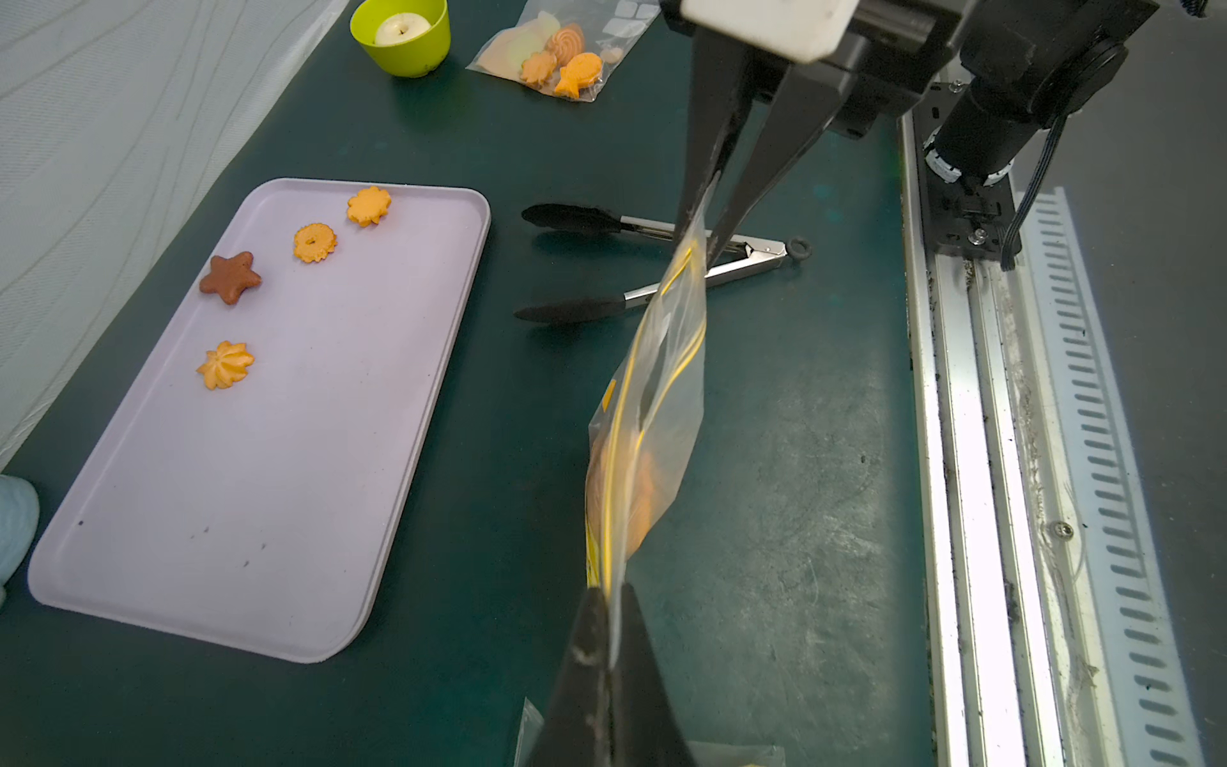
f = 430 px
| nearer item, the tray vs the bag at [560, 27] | the tray |
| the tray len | 39 cm |
